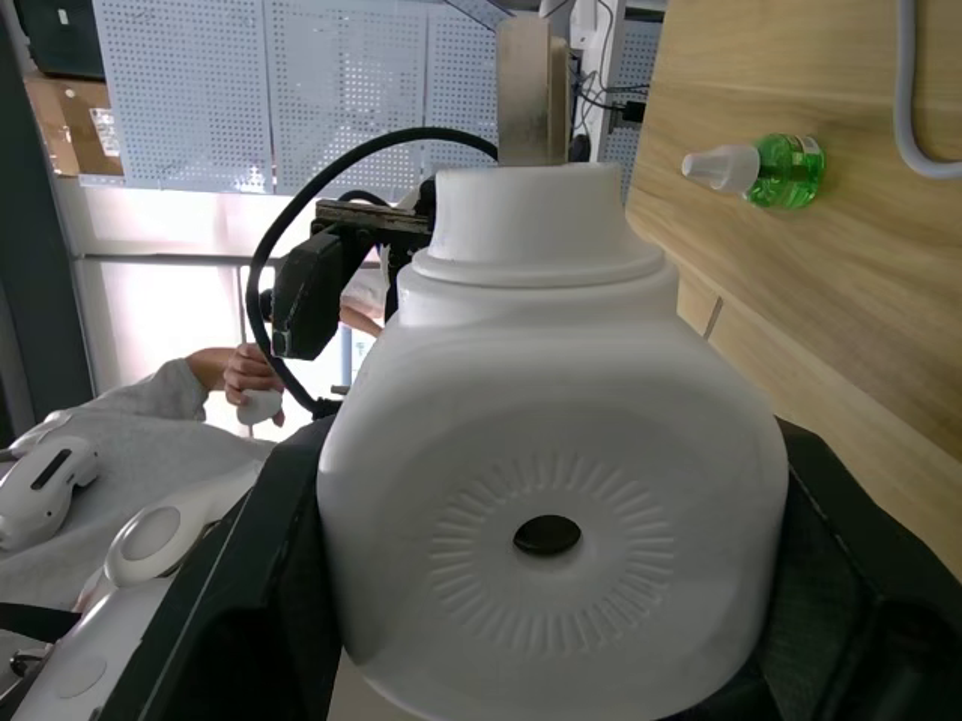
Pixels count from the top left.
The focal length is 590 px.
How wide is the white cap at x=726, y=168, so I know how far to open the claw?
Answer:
roughly 2.7 cm
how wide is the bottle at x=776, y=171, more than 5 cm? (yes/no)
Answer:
no
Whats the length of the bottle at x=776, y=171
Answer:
roughly 7.7 cm
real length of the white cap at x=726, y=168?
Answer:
roughly 4.4 cm
